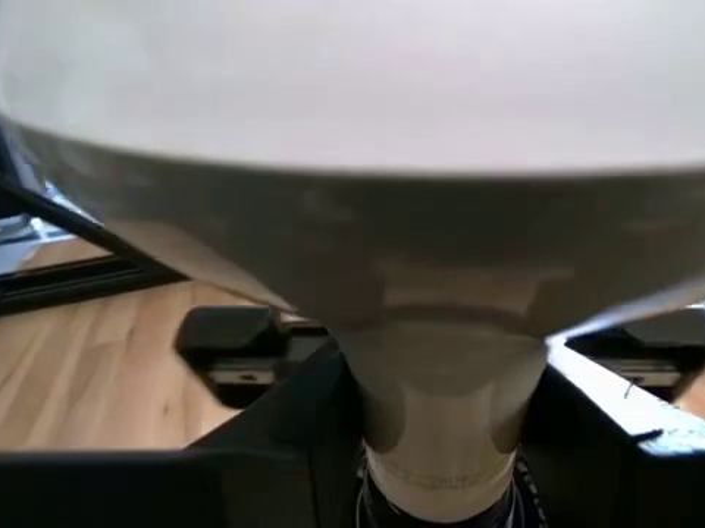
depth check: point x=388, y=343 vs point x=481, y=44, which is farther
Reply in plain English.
It would be point x=388, y=343.
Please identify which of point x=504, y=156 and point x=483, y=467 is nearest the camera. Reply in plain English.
Point x=504, y=156, I think.
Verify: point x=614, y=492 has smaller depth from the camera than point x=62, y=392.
yes
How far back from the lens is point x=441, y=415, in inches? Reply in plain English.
Approximately 3.0 in.
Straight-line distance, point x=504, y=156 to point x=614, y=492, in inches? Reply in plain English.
Looks like 1.9 in.
